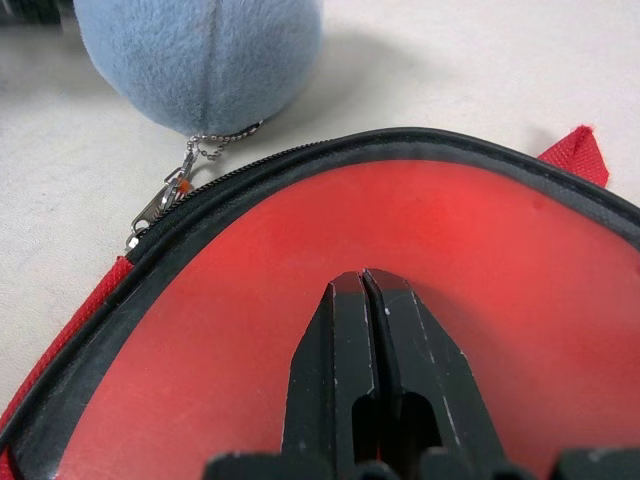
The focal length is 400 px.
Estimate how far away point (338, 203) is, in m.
0.116
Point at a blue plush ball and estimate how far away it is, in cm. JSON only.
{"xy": [201, 56], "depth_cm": 10.9}
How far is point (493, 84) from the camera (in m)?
0.164
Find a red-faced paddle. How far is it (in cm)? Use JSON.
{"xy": [420, 240], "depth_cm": 11.2}
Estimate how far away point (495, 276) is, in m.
0.107
